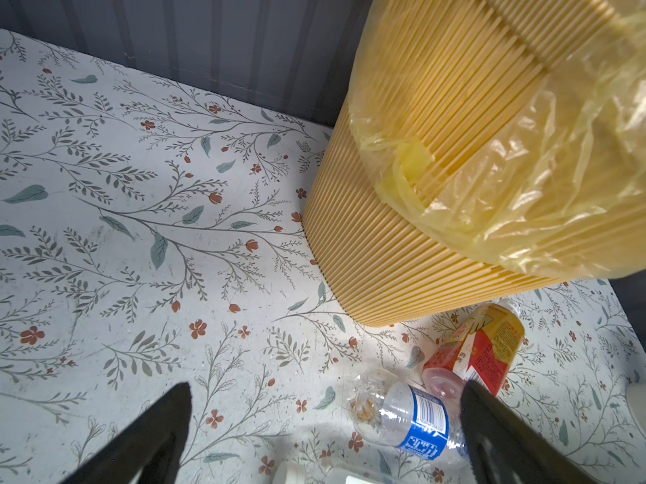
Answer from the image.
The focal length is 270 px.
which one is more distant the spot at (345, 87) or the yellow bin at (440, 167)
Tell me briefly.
The spot at (345, 87) is further away.
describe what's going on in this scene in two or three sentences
a ribbed yellowish bin with a thin plastic liner stands on a white surface printed with leaves and small flowers. near it lie a clear plastic bottle with a blue and white label and a red and yellow container, with a few pale items partly in view at the bottom edge. two dark, blurry gripper fingers poke in from the bottom.
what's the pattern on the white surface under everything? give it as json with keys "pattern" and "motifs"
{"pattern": "floral", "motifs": ["leaves", "branches", "small flowers"]}
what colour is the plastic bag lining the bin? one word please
yellow
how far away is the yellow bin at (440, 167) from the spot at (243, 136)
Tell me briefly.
Close to 0.325m.
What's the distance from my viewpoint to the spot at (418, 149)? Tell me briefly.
0.161m.
